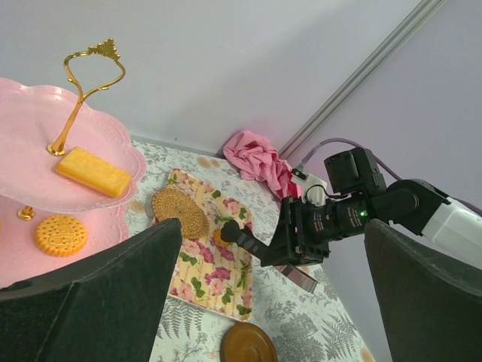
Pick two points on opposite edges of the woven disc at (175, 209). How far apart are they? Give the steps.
Physical size ≈ 12.3 cm
Edges: (153, 196), (208, 229)
Size in pixels = √((208 − 153)² + (229 − 196)²) = 64 px
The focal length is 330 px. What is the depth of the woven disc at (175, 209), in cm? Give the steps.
Distance = focal length × physical size ÷ size in pixels = 330 × 12.3 ÷ 64 = 63.4 cm
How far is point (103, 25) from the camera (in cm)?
51.5
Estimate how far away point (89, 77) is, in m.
0.570
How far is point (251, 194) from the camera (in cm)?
86.2
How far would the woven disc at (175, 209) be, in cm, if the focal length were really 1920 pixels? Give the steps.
Distance = focal length × physical size ÷ size in pixels = 1920 × 12.3 ÷ 64 = 369.0 cm
